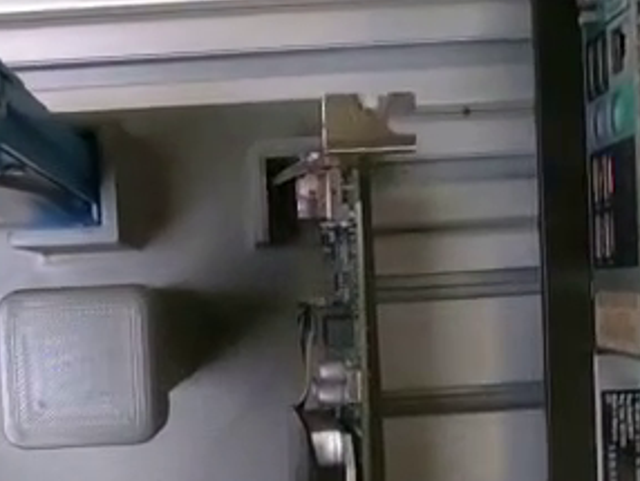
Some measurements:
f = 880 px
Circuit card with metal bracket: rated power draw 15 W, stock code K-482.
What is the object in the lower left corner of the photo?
A pale, rounded, box-like object

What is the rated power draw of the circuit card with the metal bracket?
15 W

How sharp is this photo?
It is rather soft and blurry, with little fine detail.

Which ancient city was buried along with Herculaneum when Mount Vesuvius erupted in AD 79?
Pompeii

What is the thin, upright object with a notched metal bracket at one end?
A computer expansion card

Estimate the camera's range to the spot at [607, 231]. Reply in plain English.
27.4 centimetres or so.

